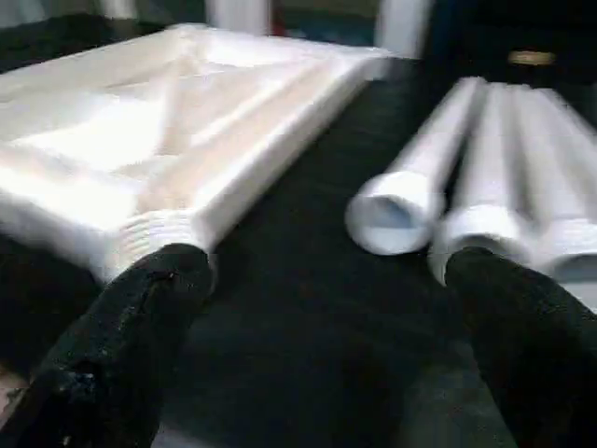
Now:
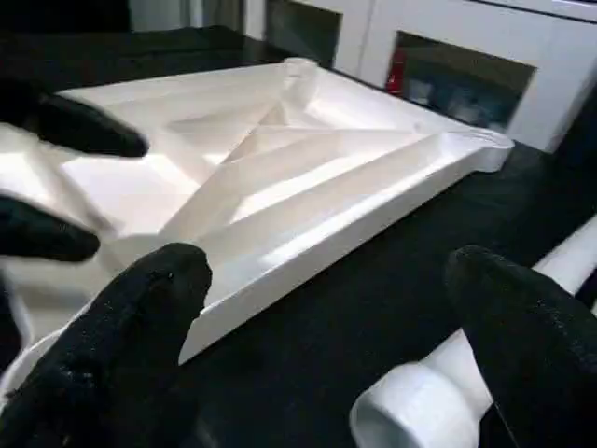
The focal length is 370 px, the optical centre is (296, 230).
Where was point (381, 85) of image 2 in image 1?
[263, 35]
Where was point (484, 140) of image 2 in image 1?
[367, 54]
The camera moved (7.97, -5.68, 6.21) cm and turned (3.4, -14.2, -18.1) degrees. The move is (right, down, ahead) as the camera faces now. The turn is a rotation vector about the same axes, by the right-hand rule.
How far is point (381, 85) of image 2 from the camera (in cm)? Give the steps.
Match in image 1: (263, 35)
Lens distortion: small
With the camera's turn undone = (263, 35) rotated by (-3.4, 14.2, 18.1) degrees = (413, 71)
Shift in x = 413 − 381 = 32 px
Pixels from centre = 413 − 296 = 117 px
Depth = (focal length × move right − pixels from centre × move ahead) / shift = (370 × 7.97 − 117 × 6.21) / 32 = (2948.9 − 726.57) / 32 = 2222.33 / 32 = 69.4 cm
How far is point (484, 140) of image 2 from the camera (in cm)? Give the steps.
Match in image 1: (367, 54)
Lens distortion: small
With the camera's turn undone = (367, 54) rotated by (-3.4, 14.2, 18.1) degrees = (518, 112)
Shift in x = 518 − 484 = 34 px
Pixels from centre = 518 − 296 = 222 px
Depth = (focal length × move right − pixels from centre × move ahead) / shift = (370 × 7.97 − 222 × 6.21) / 34 = (2948.9 − 1378.62) / 34 = 1570.28 / 34 = 46.2 cm
